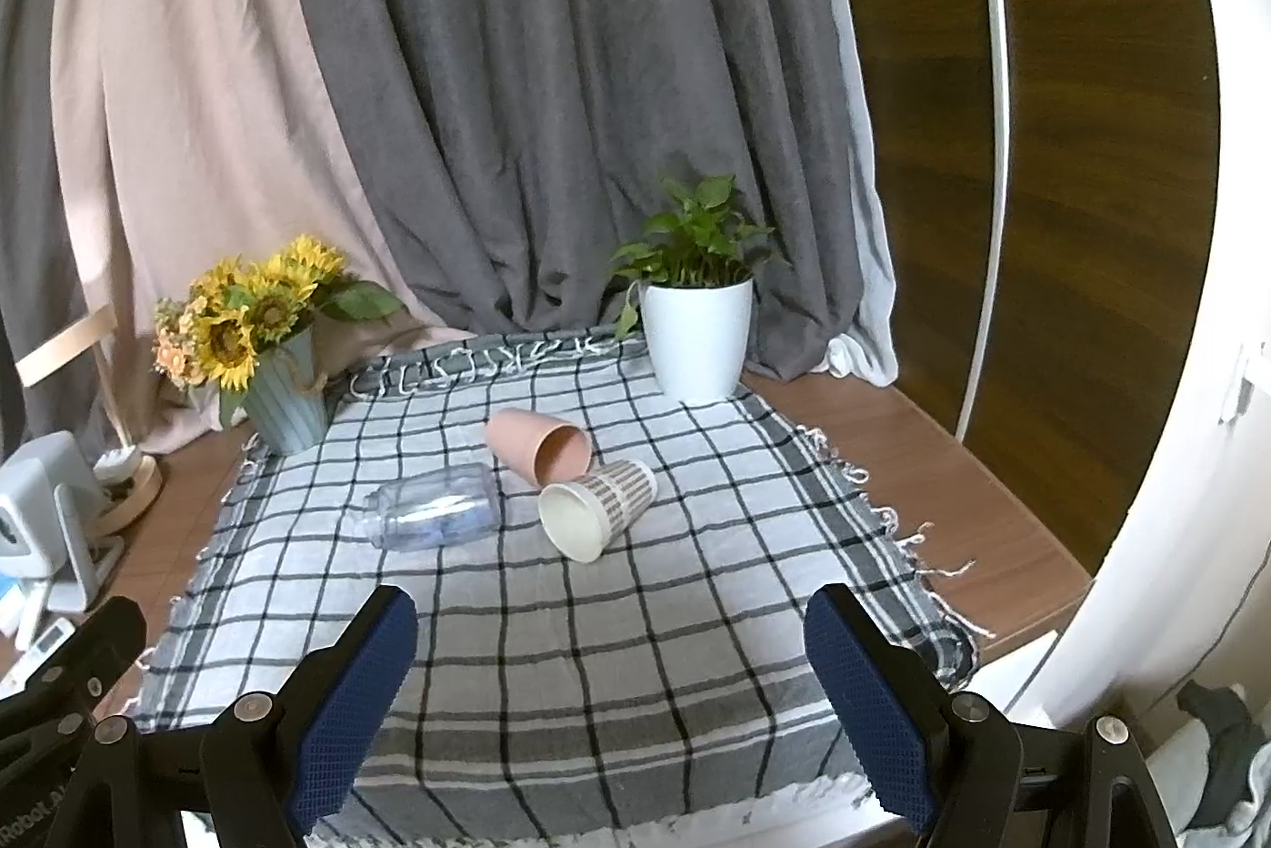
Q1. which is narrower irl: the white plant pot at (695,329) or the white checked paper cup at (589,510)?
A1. The white checked paper cup

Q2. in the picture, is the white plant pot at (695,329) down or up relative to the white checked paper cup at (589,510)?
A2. Up

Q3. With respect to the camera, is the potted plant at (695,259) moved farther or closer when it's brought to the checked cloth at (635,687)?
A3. Closer

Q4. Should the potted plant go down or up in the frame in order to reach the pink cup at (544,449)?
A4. Down

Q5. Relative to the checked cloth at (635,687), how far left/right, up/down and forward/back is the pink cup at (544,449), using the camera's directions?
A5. Left 86 millimeters, then up 165 millimeters, then forward 206 millimeters

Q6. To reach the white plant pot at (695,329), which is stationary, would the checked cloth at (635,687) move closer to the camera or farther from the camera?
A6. Farther

